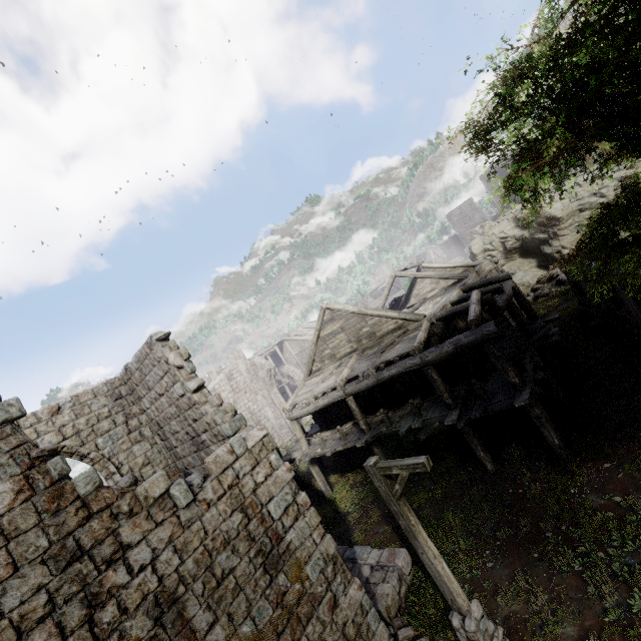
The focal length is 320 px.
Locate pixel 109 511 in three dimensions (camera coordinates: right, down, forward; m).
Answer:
(-3.73, 3.37, 5.66)

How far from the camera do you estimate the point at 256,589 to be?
260 inches

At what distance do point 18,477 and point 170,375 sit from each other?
174 inches

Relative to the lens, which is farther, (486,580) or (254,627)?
(486,580)

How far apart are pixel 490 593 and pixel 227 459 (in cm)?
731

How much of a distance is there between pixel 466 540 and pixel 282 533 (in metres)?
6.09

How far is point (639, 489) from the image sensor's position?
7.95m

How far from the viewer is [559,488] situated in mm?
9305

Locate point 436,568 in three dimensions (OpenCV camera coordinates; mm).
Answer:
(2376, 5091, 6582)

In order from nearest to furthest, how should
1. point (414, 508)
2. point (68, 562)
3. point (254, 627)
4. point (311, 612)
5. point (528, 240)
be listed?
point (68, 562)
point (254, 627)
point (311, 612)
point (414, 508)
point (528, 240)

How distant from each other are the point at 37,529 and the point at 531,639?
952cm

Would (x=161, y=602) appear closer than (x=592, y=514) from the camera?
Yes

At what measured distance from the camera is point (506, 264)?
3234 centimetres

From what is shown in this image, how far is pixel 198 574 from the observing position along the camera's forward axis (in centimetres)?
607

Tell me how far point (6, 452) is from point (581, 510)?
12.4m

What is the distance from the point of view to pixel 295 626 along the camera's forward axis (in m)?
6.76

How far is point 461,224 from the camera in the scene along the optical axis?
228 feet

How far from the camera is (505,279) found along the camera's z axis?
1591 centimetres

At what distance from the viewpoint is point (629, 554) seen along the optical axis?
688 cm

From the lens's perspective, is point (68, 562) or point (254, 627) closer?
point (68, 562)

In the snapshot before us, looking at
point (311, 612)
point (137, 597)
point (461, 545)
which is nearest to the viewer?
point (137, 597)

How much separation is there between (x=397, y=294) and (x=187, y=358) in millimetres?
46741

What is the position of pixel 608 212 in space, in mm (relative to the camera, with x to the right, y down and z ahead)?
(7475, -2795, 8320)
